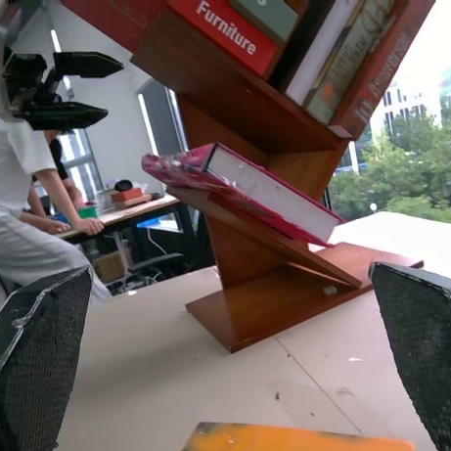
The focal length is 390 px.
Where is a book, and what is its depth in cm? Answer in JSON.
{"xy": [213, 168], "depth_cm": 32.3}
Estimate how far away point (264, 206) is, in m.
0.344
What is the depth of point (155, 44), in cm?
40.4
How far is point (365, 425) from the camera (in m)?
0.278
